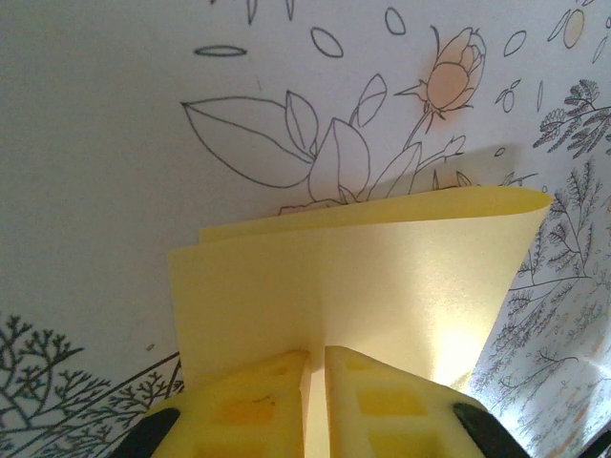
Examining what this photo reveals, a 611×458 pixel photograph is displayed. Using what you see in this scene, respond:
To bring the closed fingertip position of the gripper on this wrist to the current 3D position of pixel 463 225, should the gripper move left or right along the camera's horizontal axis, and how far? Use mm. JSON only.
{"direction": "right", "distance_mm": 38}

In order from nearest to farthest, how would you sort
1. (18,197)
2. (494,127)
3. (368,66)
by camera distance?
(18,197) < (368,66) < (494,127)

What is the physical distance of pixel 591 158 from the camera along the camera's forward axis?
136 mm

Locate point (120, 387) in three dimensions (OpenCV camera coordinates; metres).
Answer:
(-0.035, 0.029, 0.068)

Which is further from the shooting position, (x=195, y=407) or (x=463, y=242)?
(x=463, y=242)

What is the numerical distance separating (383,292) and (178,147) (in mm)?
59

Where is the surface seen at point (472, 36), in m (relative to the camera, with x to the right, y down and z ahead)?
(0.036, -0.042, 0.081)

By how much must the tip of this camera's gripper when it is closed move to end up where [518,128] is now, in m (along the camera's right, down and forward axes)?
(0.057, -0.063, 0.010)

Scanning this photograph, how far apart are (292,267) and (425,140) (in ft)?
0.139

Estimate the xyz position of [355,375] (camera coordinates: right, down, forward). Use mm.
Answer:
(9, 29, 75)

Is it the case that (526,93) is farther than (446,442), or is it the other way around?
(526,93)

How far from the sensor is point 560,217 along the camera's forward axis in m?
0.141

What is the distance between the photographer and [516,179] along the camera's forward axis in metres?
0.114

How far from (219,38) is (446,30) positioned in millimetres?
49

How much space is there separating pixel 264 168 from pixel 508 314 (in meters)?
0.130

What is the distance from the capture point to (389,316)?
9.8cm

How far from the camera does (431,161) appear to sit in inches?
3.50

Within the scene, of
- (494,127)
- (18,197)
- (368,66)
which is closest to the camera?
(18,197)

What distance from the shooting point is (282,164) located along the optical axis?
0.223ft

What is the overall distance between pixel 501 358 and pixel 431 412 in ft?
0.411

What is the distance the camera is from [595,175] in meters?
0.143

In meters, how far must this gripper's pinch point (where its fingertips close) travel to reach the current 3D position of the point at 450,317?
0.047

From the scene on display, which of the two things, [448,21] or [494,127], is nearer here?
[448,21]

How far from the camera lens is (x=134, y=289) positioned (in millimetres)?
62

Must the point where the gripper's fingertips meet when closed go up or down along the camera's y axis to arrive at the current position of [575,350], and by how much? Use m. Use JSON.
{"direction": "down", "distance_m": 0.040}

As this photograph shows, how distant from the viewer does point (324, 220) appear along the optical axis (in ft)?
0.248

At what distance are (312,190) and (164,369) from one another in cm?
4.5
